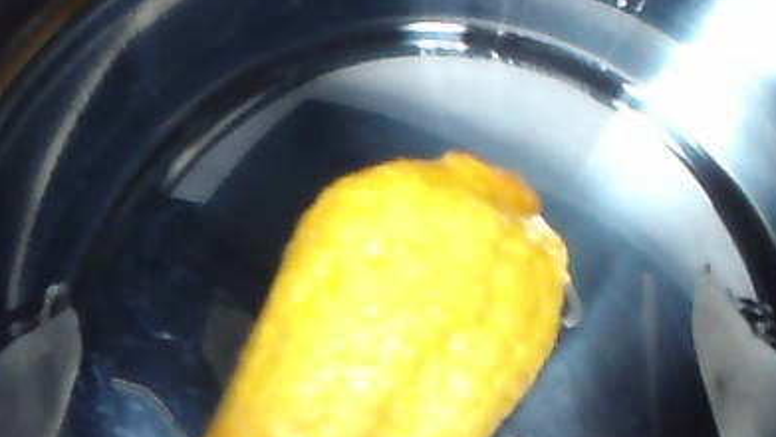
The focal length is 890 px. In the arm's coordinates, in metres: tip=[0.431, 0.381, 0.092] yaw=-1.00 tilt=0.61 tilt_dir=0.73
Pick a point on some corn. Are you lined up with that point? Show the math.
Corn: at (405, 330)
Going straight down, the gripper lands at: (392, 312)
Offset right in the picture ≈ 0.004 m
Offset up in the picture ≈ -0.004 m
Picture right, in the arm's axes = (cos(yaw), sin(yaw)) = (cos(-1.00), sin(-1.00)) = (0.540, -0.841)
Picture up, in the arm's axes = (-sin(yaw), cos(yaw)) = (0.841, 0.540)
Move = offset right × picture right + offset up × picture up = 0.004 × (0.540, -0.841) + (-0.004) × (0.841, 0.540) = (-0.001, -0.006) m
Goal = tip + move = (0.431, 0.381) + (-0.001, -0.006) = (0.430, 0.375) m
Length of the move = √((-0.001)² + (-0.006)²) = 0.006 m
Lined up (within 0.02 m)? 0.006 < 0.02, so yes
